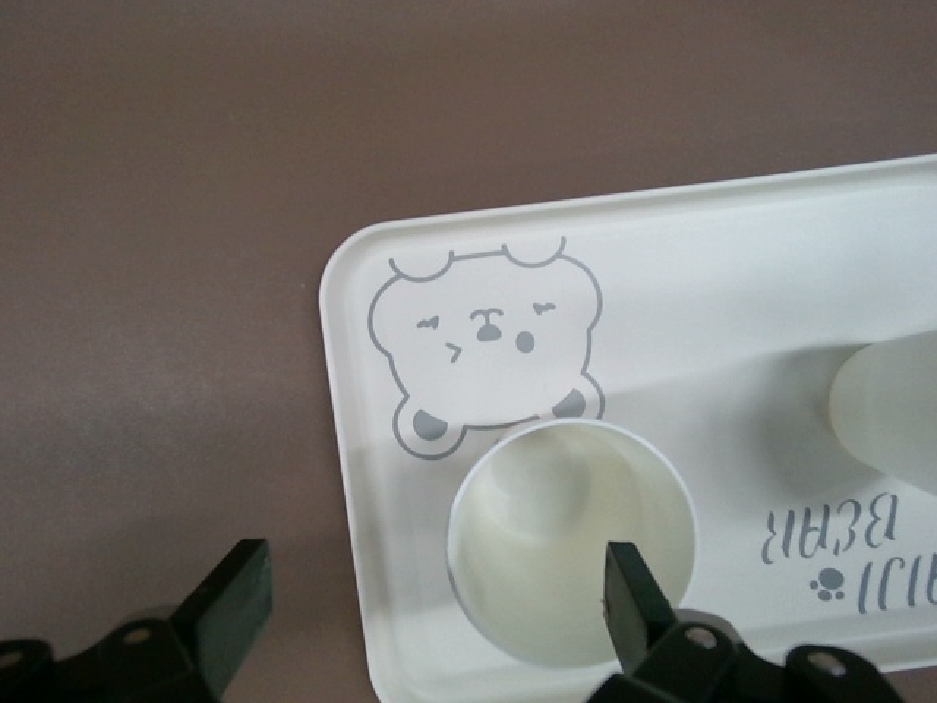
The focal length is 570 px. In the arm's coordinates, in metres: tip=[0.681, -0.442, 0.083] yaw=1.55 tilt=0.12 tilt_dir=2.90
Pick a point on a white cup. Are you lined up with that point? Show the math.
White cup: pixel (564, 489)
Going straight down, the gripper lands at: (438, 565)
Error right in the picture: about 0.053 m
Error up in the picture: about 0.006 m
Picture right, in the arm's axes = (cos(yaw), sin(yaw)) = (cos(1.55), sin(1.55)) = (0.021, 1.000)
Picture up, in the arm's axes = (-sin(yaw), cos(yaw)) = (-1.000, 0.021)
Move = error right * picture right + error up * picture up = 0.053 * (0.021, 1.000) + 0.006 * (-1.000, 0.021) = (-0.005, 0.053) m
Target = tip + move = (0.681, -0.442) + (-0.005, 0.053) = (0.676, -0.389) m
Distance to move = sqrt((-0.005)^2 + 0.053^2) = 0.053 m
Lined up (within 0.02 m)? 0.053 >= 0.02, so no
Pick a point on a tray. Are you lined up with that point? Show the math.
Tray: pixel (691, 315)
Going straight down, the gripper lands at: (438, 565)
Error right in the picture: about 0.111 m
Error up in the picture: about 0.082 m
Picture right, in the arm's axes = (cos(yaw), sin(yaw)) = (cos(1.55), sin(1.55)) = (0.021, 1.000)
Picture up, in the arm's axes = (-sin(yaw), cos(yaw)) = (-1.000, 0.021)
Move = error right * picture right + error up * picture up = 0.111 * (0.021, 1.000) + 0.082 * (-1.000, 0.021) = (-0.080, 0.113) m
Target = tip + move = (0.681, -0.442) + (-0.080, 0.113) = (0.601, -0.329) m
Distance to move = sqrt((-0.080)^2 + 0.113^2) = 0.138 m
Lined up (within 0.02 m)? 0.138 >= 0.02, so no
